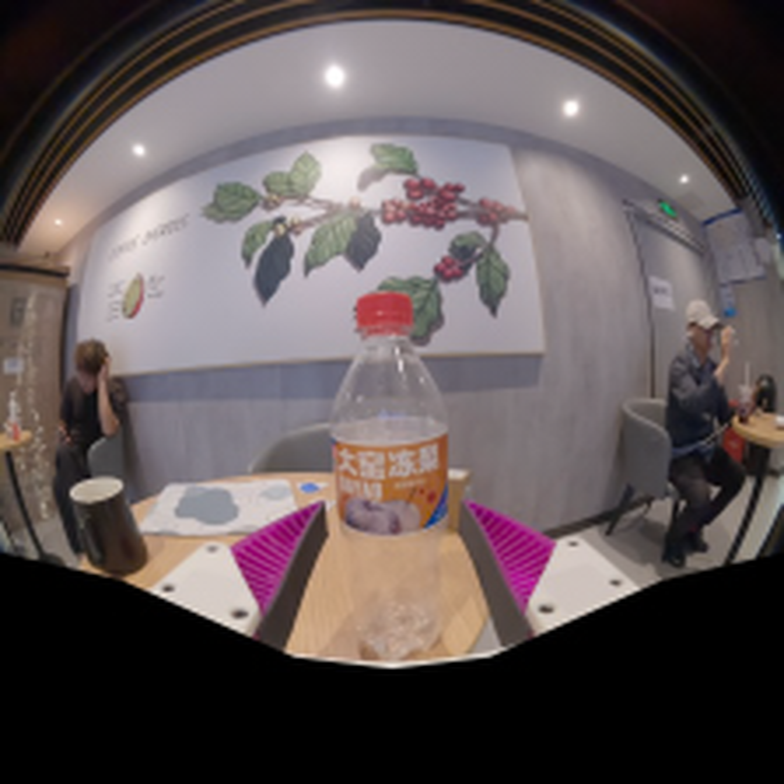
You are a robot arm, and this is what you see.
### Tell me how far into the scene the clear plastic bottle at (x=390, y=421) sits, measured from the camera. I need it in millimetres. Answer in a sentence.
The camera is 142 millimeters from the clear plastic bottle at (x=390, y=421).

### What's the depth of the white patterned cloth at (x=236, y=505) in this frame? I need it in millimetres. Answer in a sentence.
I'd say 426 millimeters.

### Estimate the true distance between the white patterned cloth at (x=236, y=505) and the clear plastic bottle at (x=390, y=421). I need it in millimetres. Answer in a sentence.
That's roughly 417 millimeters.

